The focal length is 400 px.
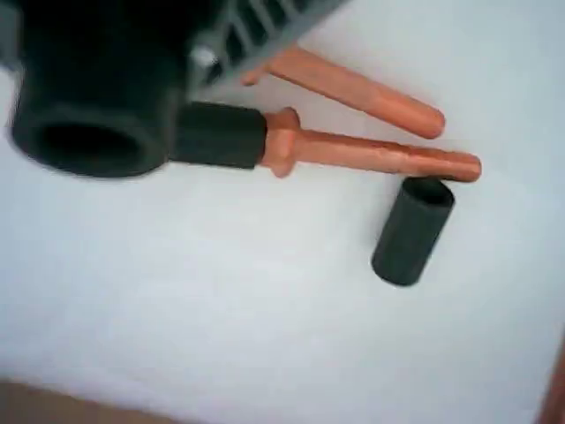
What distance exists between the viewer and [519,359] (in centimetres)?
21.4

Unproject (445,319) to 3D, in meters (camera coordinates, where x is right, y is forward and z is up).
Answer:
(0.085, 0.222, -0.059)

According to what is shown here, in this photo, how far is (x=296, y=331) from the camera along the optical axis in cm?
22.0

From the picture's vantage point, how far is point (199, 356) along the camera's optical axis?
21.9cm

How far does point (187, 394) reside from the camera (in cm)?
21.6

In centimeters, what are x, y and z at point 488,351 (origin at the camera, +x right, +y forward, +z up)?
(10.6, 21.7, -7.5)

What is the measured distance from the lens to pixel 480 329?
0.222 metres

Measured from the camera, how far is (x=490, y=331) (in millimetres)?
221

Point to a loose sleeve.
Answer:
(414,231)

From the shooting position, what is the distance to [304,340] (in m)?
0.220

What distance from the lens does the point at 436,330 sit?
0.221 m

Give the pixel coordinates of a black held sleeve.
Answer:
[89, 116]
